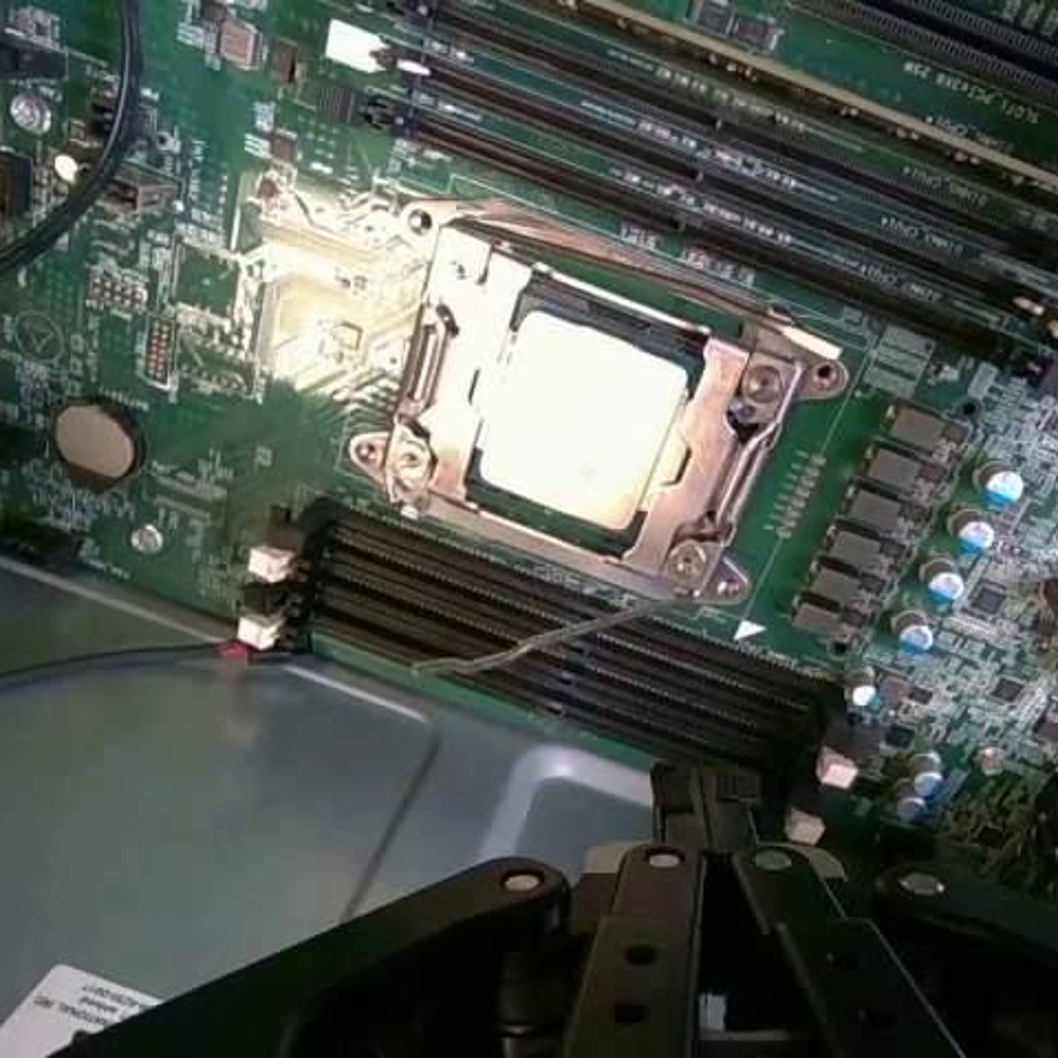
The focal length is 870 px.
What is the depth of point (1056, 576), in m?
0.204
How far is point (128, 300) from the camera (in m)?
0.203
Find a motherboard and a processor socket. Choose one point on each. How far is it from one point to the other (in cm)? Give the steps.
Motherboard: at (860, 347), depth ≈ 18.7 cm
Processor socket: at (580, 428), depth ≈ 19.5 cm
Gap in the image plane ≈ 6.3 cm
Depth gap = 19.5 − 18.7 = 0.8 cm
Straight-line distance = √(gap in the image plane² + depth gap²) = √(6.3² + 0.8²) = 6.4 cm
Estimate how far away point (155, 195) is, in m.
0.185
